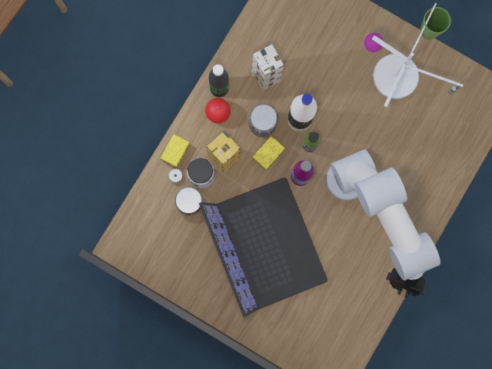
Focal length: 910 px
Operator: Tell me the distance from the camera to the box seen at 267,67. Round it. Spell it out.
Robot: Two hundred sixty-four centimetres
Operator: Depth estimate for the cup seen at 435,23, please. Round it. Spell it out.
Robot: Two hundred seventy-one centimetres
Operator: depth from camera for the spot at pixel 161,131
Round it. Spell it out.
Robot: Three hundred seventy centimetres
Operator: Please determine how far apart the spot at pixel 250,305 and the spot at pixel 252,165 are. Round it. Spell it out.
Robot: Forty-four centimetres
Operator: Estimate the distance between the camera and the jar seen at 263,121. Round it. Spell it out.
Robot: Two hundred seventy-three centimetres
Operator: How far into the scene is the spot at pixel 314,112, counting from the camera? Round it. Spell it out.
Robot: Two hundred sixty-four centimetres
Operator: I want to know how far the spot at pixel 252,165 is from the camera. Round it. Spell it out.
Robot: Two hundred eighty-one centimetres
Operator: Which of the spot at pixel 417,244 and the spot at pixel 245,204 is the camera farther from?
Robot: The spot at pixel 245,204
